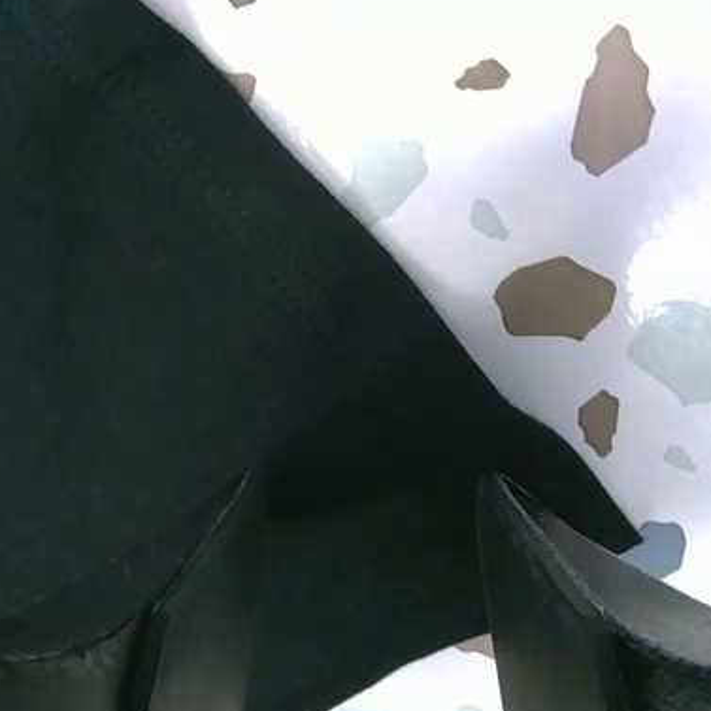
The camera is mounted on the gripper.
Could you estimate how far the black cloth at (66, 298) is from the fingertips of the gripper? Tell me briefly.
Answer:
Looks like 2.9 inches.
